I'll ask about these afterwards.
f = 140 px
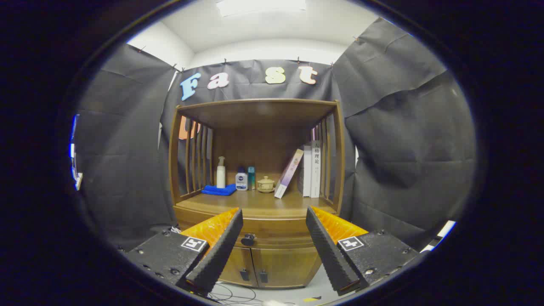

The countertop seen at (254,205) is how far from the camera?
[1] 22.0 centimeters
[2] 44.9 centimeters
2
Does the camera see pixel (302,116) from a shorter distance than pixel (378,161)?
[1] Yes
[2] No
1
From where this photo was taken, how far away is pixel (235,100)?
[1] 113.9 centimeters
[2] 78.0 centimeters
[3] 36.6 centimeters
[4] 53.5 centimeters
3
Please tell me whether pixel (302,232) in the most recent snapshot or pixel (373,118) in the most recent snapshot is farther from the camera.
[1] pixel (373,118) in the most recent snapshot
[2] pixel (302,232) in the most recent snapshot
1
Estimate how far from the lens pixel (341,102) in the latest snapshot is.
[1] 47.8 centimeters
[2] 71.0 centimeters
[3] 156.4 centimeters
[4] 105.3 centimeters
4
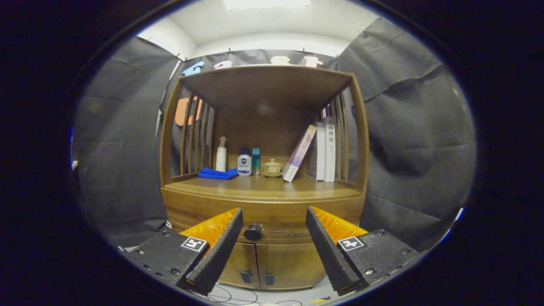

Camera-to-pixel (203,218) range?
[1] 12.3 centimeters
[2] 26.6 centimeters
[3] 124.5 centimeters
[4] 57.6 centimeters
2
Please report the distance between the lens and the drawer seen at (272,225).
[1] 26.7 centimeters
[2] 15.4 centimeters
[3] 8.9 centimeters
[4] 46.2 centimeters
1
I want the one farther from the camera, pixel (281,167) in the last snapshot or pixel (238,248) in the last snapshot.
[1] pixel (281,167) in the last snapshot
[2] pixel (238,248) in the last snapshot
1
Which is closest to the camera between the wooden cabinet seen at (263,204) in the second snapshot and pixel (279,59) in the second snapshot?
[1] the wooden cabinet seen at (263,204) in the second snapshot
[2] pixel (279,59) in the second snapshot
1
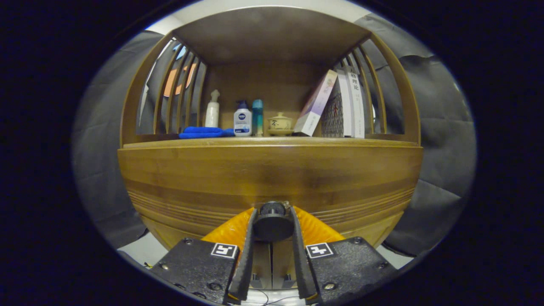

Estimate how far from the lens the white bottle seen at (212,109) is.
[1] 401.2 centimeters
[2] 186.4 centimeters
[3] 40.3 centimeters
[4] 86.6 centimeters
3
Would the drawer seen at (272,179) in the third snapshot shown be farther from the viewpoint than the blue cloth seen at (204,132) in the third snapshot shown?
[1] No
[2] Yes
1
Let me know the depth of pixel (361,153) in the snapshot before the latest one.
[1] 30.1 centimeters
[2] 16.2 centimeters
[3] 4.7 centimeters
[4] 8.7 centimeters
1
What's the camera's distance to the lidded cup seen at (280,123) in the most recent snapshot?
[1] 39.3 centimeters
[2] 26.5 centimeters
1
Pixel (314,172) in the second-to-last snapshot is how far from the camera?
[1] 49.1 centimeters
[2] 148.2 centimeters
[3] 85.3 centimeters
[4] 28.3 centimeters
1
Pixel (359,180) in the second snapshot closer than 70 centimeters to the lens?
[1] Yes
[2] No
1
